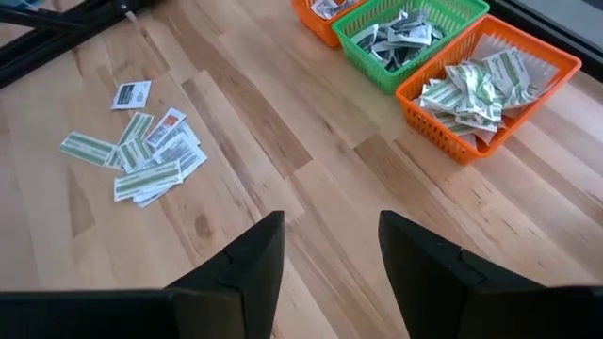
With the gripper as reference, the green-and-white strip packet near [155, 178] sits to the left.
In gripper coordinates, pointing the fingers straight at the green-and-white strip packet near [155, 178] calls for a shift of 204 millimeters left and 91 millimeters down.
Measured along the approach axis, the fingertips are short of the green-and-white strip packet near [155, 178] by 263 millimeters.
